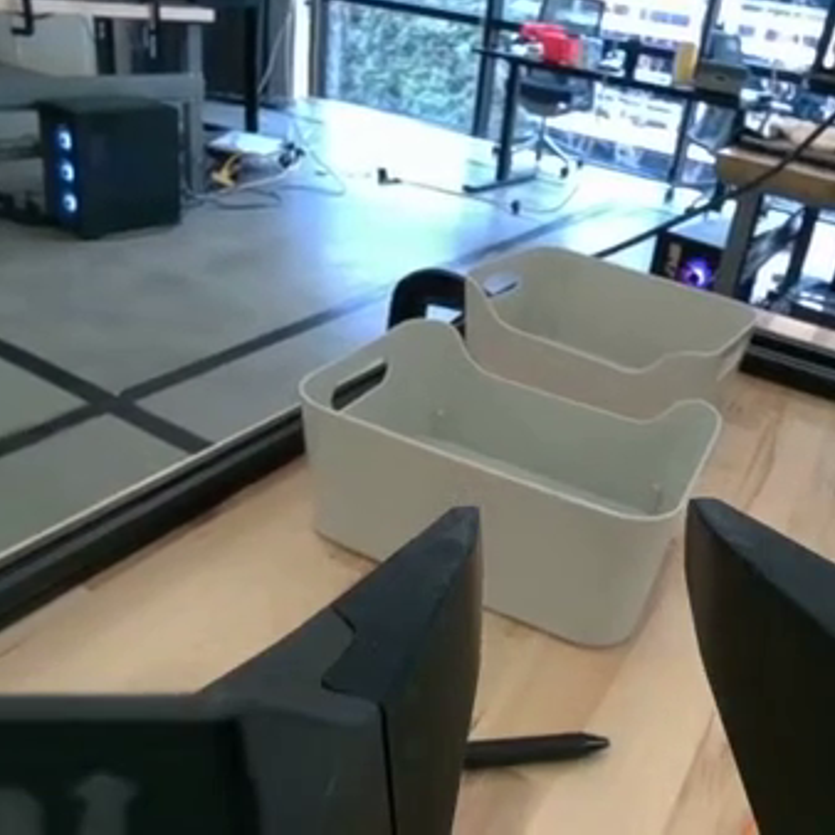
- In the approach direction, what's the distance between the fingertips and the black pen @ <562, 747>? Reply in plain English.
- To be level with the black pen @ <562, 747>, the gripper must still advance 15.1 centimetres.
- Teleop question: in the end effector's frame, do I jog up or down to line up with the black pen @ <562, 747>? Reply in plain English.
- For pointing at the black pen @ <562, 747>, the required vertical shift in the tool frame is down.
